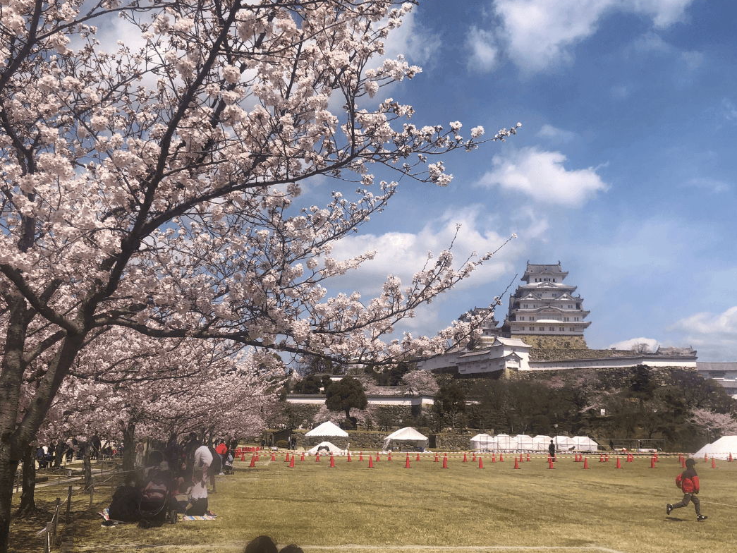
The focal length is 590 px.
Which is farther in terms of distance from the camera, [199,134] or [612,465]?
[612,465]

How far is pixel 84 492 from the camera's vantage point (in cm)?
1930

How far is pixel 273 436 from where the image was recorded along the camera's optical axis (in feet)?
216

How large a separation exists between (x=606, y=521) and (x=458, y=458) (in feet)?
111

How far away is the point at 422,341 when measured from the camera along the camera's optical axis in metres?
7.15

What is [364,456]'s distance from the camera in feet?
158

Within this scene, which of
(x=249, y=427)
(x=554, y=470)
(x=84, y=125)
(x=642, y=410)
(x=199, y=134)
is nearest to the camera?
(x=199, y=134)

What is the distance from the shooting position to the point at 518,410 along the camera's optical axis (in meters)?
65.7

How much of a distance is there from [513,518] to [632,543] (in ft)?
11.0

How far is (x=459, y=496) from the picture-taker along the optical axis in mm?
17855

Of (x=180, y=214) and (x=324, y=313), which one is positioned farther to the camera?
(x=324, y=313)

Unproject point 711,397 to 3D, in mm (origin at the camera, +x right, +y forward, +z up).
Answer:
(39266, 64998, -13829)

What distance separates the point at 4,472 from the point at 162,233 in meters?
4.06

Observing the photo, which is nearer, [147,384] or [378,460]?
[147,384]

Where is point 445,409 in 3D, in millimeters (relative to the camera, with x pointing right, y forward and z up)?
(8588, 64676, -14838)

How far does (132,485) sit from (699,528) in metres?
12.0

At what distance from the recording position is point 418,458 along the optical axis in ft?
144

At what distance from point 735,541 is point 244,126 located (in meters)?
11.4

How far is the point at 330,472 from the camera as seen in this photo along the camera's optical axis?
28.4 metres

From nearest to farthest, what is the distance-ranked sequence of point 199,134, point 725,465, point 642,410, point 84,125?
1. point 199,134
2. point 84,125
3. point 725,465
4. point 642,410

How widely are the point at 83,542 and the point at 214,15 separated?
951cm

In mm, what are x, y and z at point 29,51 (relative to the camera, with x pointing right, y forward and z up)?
(-2966, 5362, 1974)

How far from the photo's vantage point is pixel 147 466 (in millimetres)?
18199
